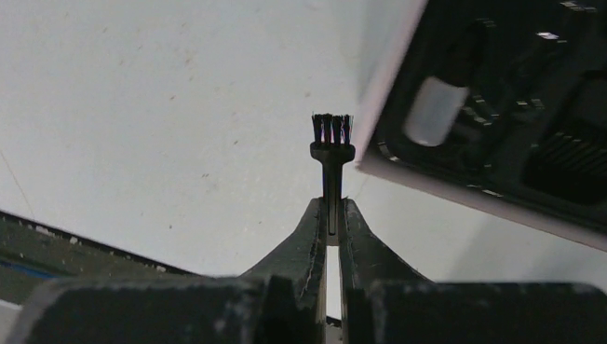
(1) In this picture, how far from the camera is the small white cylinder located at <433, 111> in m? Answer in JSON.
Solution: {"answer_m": 0.18}
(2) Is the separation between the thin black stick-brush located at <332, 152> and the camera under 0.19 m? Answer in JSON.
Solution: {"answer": true}
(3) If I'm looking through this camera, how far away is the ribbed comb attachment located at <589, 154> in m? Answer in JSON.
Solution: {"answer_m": 0.18}
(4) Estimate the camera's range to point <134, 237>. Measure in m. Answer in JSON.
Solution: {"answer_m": 0.34}
